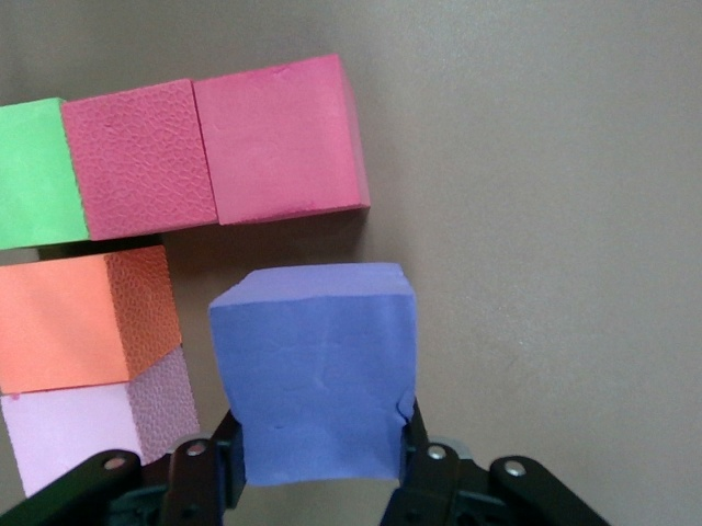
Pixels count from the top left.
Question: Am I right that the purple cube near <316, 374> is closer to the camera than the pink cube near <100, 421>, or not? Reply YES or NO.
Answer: YES

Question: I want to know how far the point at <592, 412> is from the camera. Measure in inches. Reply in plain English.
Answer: The distance from the camera to the point at <592, 412> is 9.0 in.

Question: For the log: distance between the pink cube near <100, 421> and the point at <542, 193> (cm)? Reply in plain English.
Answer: The segment joining the pink cube near <100, 421> and the point at <542, 193> has a length of 24.2 cm.

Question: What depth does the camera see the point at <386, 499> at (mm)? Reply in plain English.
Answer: The estimated depth of the point at <386, 499> from the camera is 249 mm.

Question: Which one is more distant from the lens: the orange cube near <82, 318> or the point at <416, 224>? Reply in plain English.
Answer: Of the orange cube near <82, 318> and the point at <416, 224>, the one sitting further away is the point at <416, 224>.

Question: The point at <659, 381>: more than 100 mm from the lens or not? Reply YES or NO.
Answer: YES

